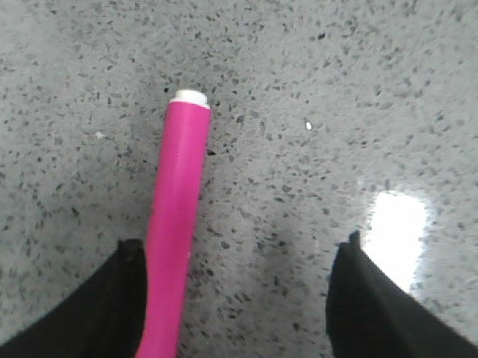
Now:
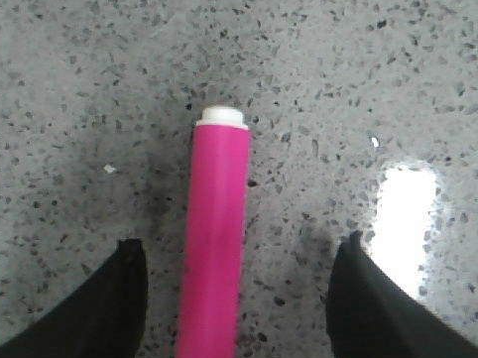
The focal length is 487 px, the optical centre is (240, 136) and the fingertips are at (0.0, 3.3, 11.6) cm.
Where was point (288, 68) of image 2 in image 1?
[246, 66]
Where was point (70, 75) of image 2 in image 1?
[74, 60]
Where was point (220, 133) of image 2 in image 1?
[187, 109]
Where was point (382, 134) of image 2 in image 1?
[315, 121]
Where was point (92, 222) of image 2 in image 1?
[83, 176]
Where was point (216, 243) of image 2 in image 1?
[176, 193]
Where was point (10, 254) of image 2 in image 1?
[16, 196]
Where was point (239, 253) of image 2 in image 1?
[196, 208]
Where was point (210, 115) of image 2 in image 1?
[181, 95]
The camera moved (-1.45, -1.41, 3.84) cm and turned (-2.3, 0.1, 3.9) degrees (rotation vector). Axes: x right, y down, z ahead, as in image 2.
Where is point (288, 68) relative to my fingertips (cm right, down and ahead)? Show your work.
Match in image 1: (246, 66)
Lens distortion: small
With the camera's turn undone = (246, 66) rotated by (2.3, -0.1, -3.9) degrees = (240, 46)
Disparity in x = 240 - 288 = -48 px
Pixels from centre = 240 - 240 = 0 px
Depth = (focal length * move right - pixels from centre * move ahead) / disparity = (487 * (-1.45) - 0 * 3.84) / (-48) = (-706.15 - 0) / (-48) = -706.15 / (-48) = 14.7 cm
Right of the camera = (x - centre x) * depth / focal length = (288 - 240) * 14.7 / 487 = 1.4 cm
Down from the camera = (y - centre y) * depth / focal length = (68 - 136) * 14.7 / 487 = -2.1 cm
Offset = (right, down, depth) - fingertips = (1.4, -2.1, 14.7) - (0.0, 3.3, 11.6) = (1.4, -5.4, 3.1) cm
If I closed now, would that point be between the fingertips? no
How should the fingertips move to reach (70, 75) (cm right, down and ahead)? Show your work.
Match in image 1: (74, 60)
Lens distortion: small
With the camera's turn undone = (74, 60) rotated by (2.3, -0.1, -3.9) degrees = (66, 51)
Disparity in y = 51 - 75 = -24 px
Pixels from centre = 51 - 136 = -85 px
Depth = (focal length * move down - pixels from centre * move ahead) / disparity = (487 * (-1.41) - (-85) * 3.84) / (-24) = (-686.67 - (-326.4)) / (-24) = -360.27 / (-24) = 15.0 cm
Right of the camera = (x - centre x) * depth / focal length = (70 - 240) * 15.0 / 487 = -5.2 cm
Down from the camera = (y - centre y) * depth / focal length = (75 - 136) * 15.0 / 487 = -1.9 cm
Offset = (right, down, depth) - fingertips = (-5.2, -1.9, 15.0) - (0.0, 3.3, 11.6) = (-5.2, -5.2, 3.4) cm
If I closed now, would that point be between the fingertips? no
